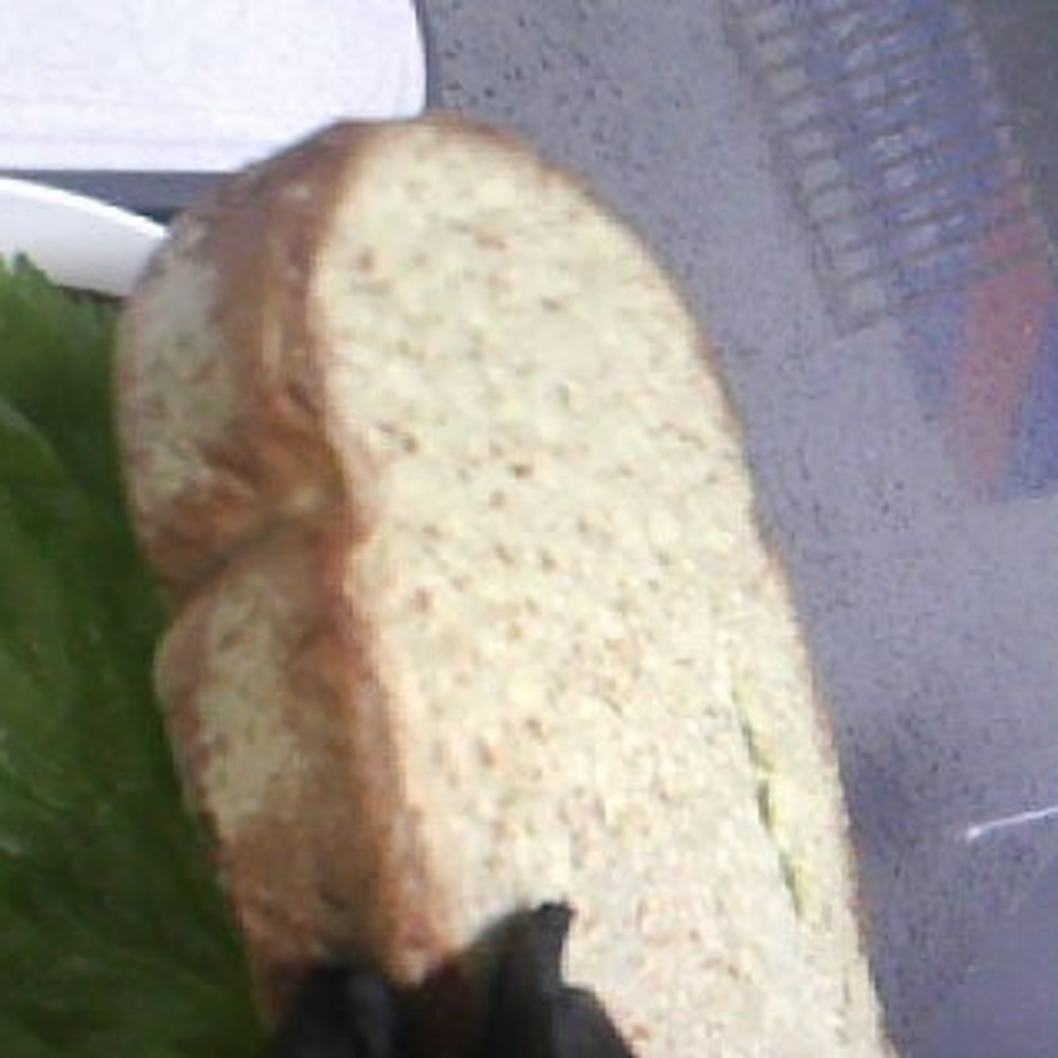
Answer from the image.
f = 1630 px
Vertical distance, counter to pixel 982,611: 0.0 inches
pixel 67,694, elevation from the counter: 1.4 inches
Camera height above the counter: 6.2 inches
